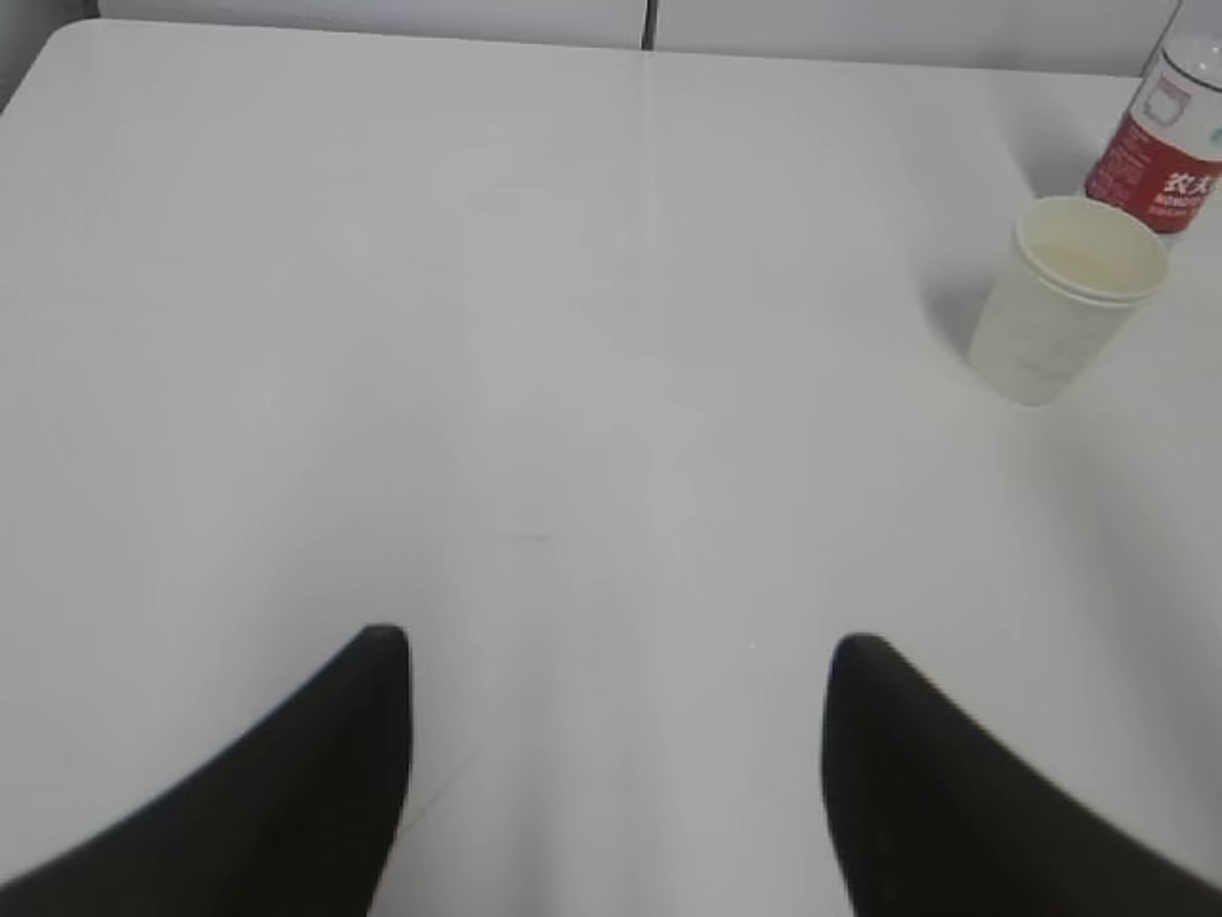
Input: narrower than 0.04 meters, the cup @ (1089, 262)? Return JSON.
Output: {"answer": false}
Input: Along the viewing direction, how far away is the bottle @ (1159, 167)? Answer in meters. Return JSON.
Output: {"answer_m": 0.502}
